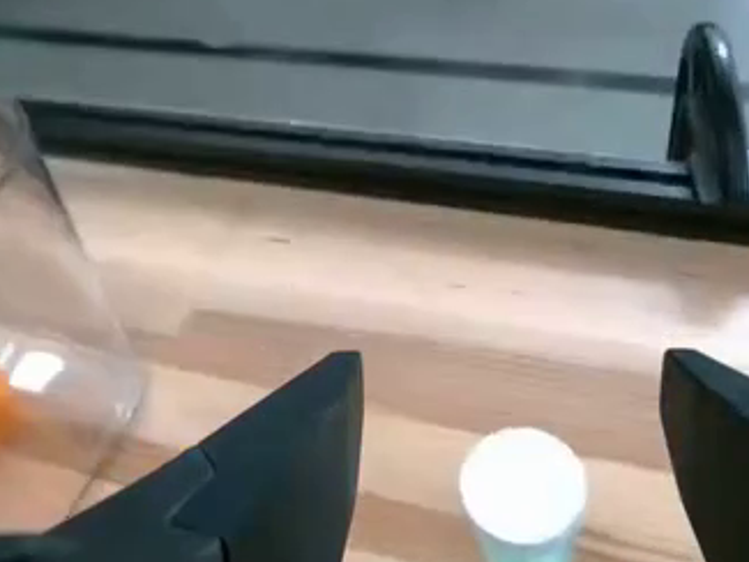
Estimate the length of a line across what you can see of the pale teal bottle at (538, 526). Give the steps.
Physical span ≈ 2.3 cm
Opposite edges: (473, 526), (581, 526)
Span in the image = 581 - 473 = 108 px
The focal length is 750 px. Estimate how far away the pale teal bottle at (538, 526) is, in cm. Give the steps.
Distance from the camera = focal length * physical span / span in the image = 750 * 2.3 / 108 = 16.0 cm
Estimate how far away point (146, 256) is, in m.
0.308
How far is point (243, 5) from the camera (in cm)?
221.9
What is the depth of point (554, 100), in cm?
179.7
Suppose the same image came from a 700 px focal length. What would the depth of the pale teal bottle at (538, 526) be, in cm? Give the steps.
Distance from the camera = focal length * physical span / span in the image = 700 * 2.3 / 108 = 14.9 cm
